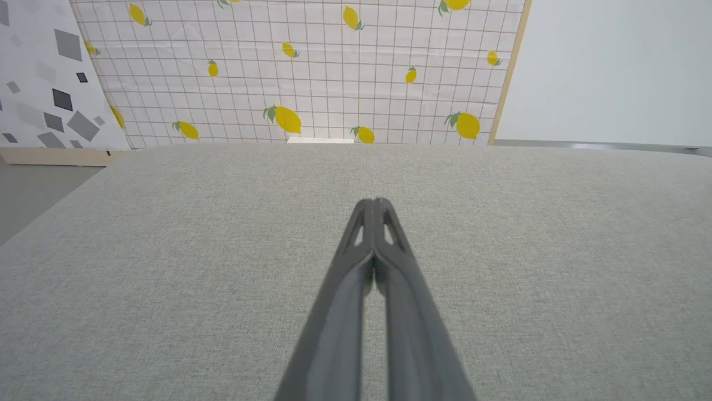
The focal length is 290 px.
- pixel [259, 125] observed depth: 38.7 in
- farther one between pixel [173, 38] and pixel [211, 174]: pixel [173, 38]
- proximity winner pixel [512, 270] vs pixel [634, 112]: pixel [512, 270]
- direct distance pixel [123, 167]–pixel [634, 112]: 62.9 in
